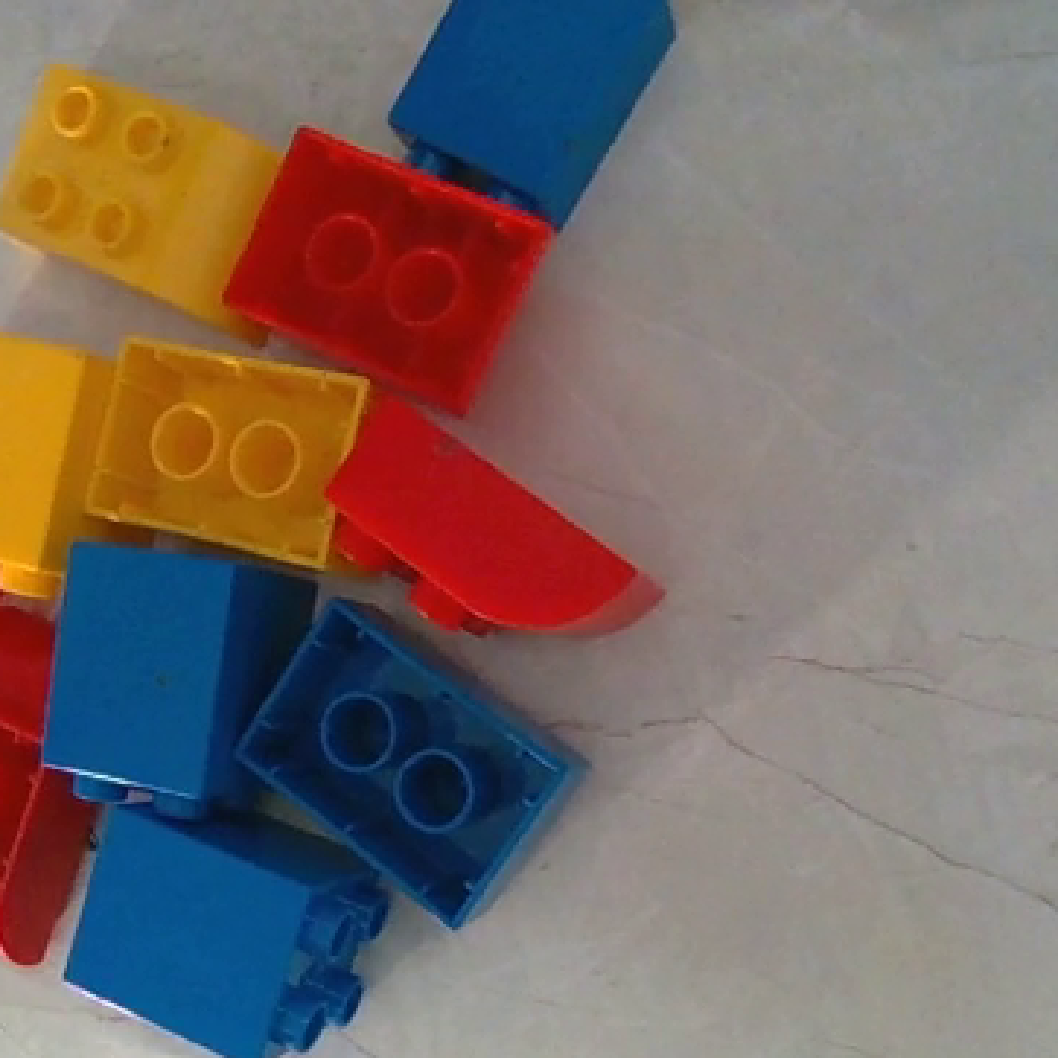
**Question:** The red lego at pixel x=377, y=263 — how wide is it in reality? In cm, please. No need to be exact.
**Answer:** Close to 3cm.

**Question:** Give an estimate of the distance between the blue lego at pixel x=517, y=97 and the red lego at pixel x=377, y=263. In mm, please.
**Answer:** Roughly 35mm in a straight line.

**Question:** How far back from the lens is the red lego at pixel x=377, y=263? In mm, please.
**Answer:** Roughly 186mm.

